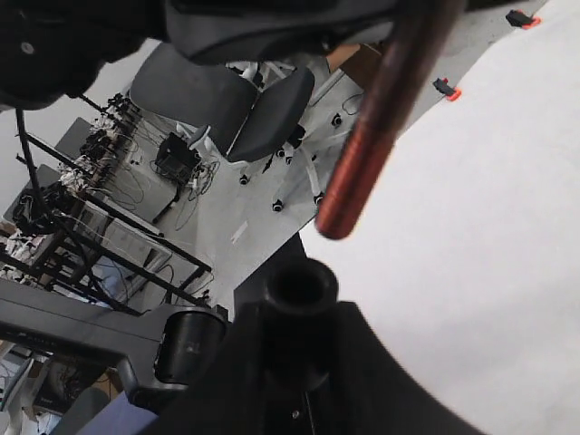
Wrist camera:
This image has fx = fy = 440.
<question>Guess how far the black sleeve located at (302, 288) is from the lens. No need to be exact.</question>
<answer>Around 4 in</answer>
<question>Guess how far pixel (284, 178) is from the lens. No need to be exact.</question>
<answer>Around 106 in</answer>
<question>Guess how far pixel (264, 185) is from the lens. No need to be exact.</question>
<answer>Around 113 in</answer>
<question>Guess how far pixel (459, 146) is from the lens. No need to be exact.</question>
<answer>Around 21 in</answer>
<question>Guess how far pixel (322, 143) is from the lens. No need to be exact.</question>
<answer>Around 98 in</answer>
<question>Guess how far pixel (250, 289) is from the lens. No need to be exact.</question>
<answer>Around 28 in</answer>
